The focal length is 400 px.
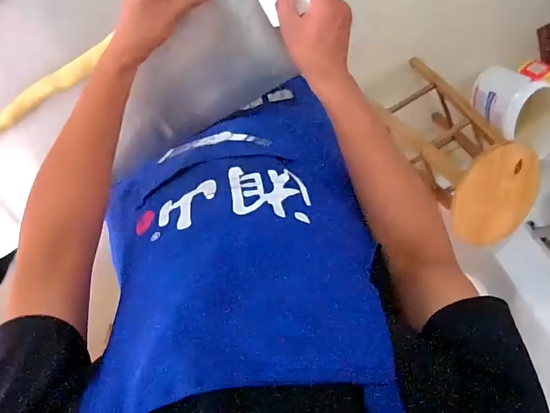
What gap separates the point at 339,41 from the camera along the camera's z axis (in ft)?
1.388

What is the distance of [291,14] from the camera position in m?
0.426

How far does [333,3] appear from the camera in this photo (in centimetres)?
40.1

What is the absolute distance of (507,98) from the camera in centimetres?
121.6

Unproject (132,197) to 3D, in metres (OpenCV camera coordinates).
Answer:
(-0.188, -0.011, 0.510)

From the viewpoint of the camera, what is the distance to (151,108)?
62.2 centimetres

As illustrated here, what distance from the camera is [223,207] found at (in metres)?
0.395

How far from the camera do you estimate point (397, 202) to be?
41.5 centimetres

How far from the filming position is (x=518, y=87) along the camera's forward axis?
1188mm

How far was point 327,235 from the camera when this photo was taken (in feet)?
1.235
